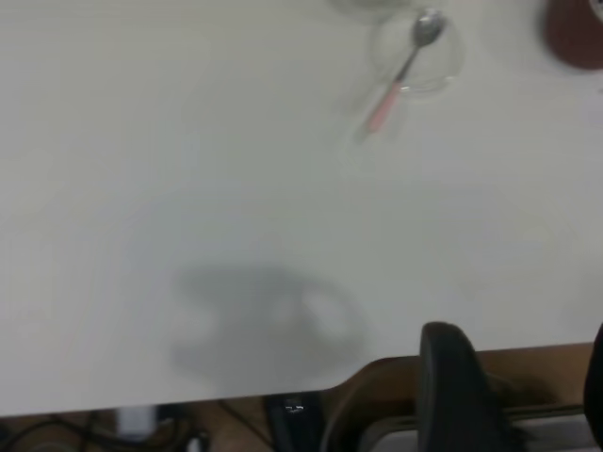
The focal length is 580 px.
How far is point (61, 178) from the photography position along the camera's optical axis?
0.537m

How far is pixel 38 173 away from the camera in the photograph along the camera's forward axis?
53.7cm

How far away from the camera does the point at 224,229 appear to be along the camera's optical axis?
0.541 m

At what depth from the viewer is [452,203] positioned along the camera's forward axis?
1.809 feet

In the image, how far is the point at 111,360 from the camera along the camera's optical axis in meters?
0.530

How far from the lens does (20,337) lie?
0.528m

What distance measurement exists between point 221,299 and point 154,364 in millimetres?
84

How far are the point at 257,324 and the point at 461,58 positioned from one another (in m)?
0.320

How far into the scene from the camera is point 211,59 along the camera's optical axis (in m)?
0.550

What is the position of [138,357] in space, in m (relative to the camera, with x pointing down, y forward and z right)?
(0.114, 0.531, -0.156)

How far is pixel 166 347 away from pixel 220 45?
11.34 inches

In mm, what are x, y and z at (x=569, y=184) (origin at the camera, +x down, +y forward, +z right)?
(-47, 557, 250)

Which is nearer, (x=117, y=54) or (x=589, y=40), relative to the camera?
(x=589, y=40)

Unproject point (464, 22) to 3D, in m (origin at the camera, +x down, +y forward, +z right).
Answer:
(-0.204, 0.563, 0.151)

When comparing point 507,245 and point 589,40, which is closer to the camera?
point 589,40

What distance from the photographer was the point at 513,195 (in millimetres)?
554

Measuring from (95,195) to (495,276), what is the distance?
38.1 centimetres

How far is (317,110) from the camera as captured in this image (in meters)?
0.552

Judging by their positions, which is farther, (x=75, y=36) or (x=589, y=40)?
(x=75, y=36)

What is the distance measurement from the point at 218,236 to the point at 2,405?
0.245 metres
